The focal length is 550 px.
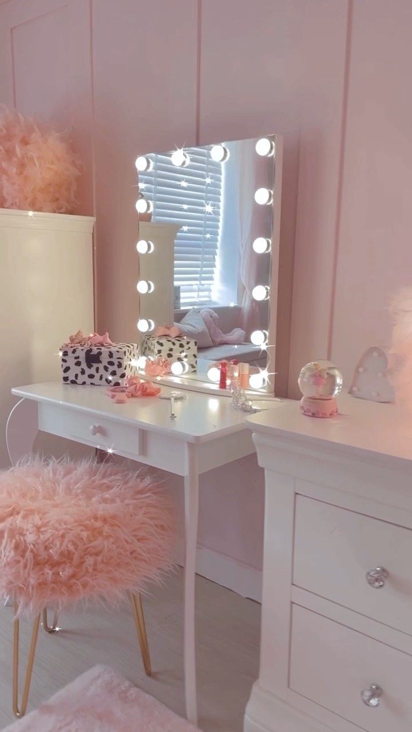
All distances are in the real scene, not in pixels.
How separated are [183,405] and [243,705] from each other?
849 millimetres

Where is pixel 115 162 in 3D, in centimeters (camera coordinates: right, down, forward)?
(-36, -80, 217)

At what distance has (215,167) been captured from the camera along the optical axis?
1.78 metres

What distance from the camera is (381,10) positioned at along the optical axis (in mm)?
1432

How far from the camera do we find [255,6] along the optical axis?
169 cm

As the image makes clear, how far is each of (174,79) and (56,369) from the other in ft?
3.76

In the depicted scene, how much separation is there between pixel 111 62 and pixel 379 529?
1939 millimetres

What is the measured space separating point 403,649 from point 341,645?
0.15m

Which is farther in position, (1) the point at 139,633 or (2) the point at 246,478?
(2) the point at 246,478

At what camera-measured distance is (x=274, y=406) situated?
1668 mm

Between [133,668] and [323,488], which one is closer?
[323,488]

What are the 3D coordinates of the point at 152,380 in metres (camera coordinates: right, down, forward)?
(-0.19, 0.05, 1.96)

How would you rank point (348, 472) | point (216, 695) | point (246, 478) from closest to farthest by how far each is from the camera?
point (348, 472)
point (216, 695)
point (246, 478)

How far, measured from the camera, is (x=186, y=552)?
1.42m

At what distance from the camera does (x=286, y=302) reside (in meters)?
1.75

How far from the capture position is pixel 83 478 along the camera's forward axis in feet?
5.35

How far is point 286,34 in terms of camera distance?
5.33 feet

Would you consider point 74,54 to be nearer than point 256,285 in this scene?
No

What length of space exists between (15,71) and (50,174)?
2.71 feet

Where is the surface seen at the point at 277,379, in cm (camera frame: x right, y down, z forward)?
(23, 4, 180)

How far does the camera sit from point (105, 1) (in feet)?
6.89

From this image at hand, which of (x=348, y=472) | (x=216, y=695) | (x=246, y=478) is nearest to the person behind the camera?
(x=348, y=472)

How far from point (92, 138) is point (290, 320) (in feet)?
3.86
